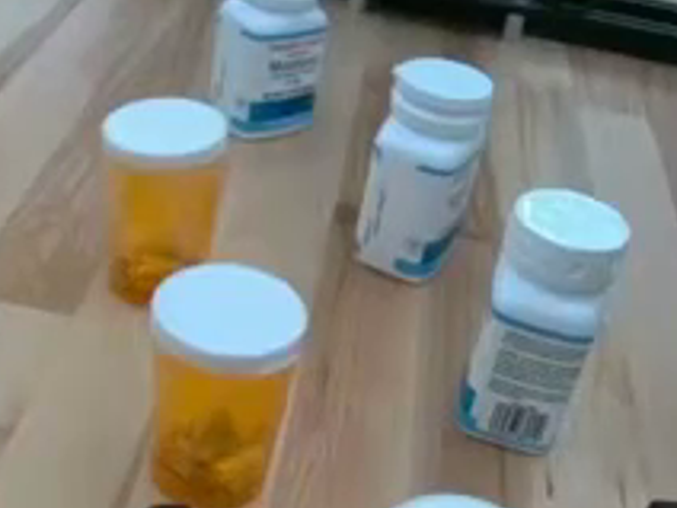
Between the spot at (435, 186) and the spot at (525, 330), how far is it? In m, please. 0.099 m
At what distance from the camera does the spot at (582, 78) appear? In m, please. 0.689 m
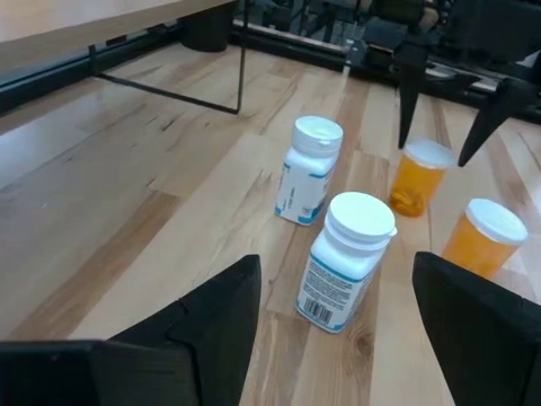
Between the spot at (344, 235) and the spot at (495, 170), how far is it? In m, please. 0.372 m
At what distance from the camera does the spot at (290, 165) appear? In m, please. 0.294 m
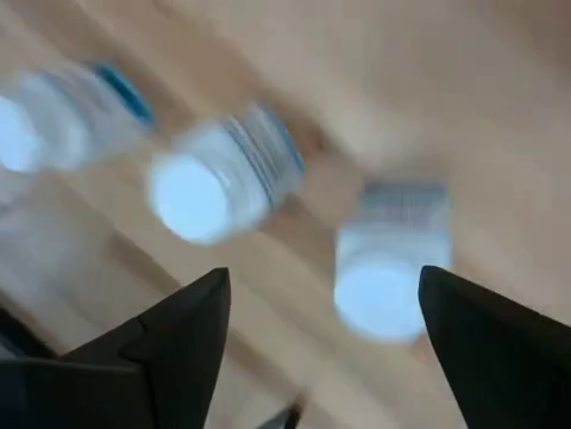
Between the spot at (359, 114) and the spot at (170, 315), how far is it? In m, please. 0.161 m
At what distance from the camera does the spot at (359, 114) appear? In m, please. 0.204 m
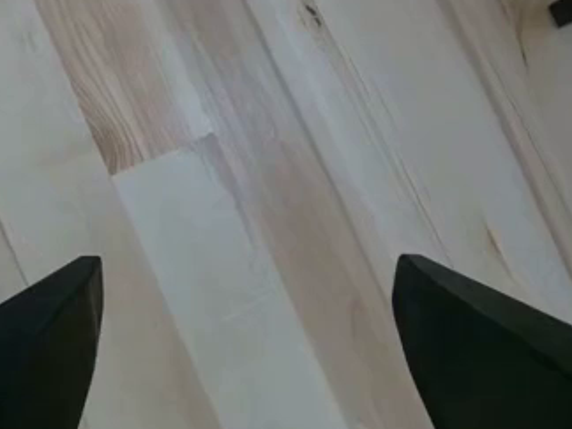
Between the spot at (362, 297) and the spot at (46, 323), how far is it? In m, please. 0.172 m
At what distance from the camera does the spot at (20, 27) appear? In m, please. 0.207 m
